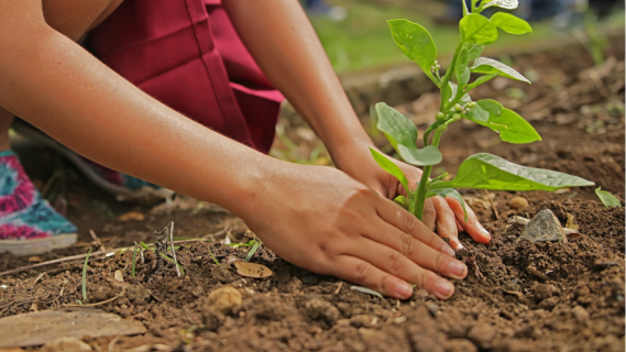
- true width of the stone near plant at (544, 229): 3.3 centimeters
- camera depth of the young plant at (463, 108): 71.9 centimeters
